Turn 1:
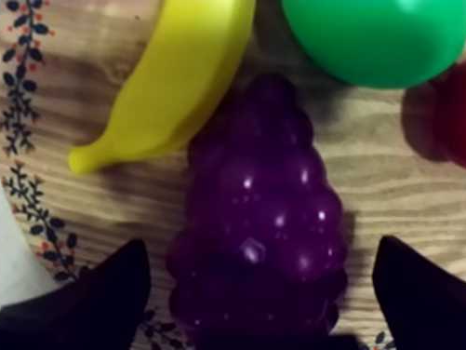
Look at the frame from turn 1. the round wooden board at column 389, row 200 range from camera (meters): 0.162
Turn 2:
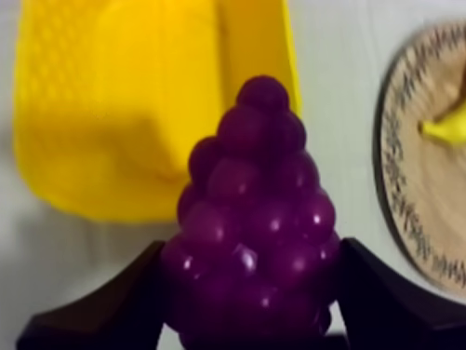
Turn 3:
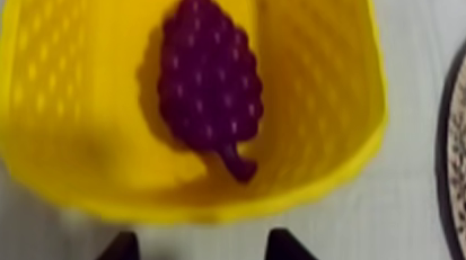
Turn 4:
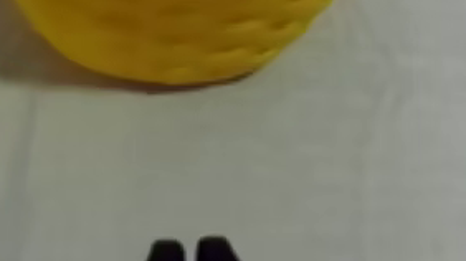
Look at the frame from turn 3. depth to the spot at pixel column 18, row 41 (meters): 0.210
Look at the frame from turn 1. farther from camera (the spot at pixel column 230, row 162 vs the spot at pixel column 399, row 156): spot at pixel column 399, row 156
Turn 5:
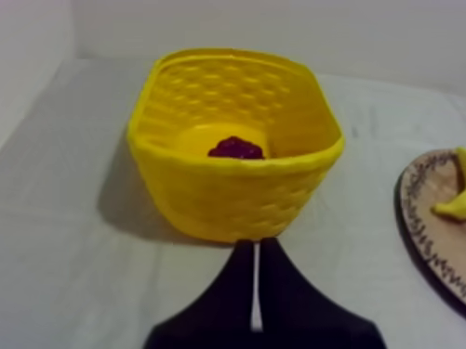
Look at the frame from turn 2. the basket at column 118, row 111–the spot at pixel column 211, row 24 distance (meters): 0.124
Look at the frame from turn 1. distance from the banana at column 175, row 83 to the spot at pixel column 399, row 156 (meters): 0.108
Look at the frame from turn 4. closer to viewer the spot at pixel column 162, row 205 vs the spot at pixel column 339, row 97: spot at pixel column 162, row 205
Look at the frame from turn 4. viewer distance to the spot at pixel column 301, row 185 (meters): 0.311
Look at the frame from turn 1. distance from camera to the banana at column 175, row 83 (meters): 0.118
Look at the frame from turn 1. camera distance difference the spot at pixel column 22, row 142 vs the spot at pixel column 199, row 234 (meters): 0.035
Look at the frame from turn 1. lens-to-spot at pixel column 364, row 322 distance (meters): 0.171
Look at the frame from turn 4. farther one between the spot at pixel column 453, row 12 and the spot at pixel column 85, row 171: spot at pixel column 453, row 12
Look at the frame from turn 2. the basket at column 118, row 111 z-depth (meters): 0.324
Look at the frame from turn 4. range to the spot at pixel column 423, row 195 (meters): 0.319
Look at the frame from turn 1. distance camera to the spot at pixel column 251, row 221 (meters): 0.107
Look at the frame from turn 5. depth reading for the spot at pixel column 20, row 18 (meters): 0.452
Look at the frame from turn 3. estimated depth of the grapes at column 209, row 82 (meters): 0.272
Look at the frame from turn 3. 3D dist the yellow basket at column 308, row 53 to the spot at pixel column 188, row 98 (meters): 0.086
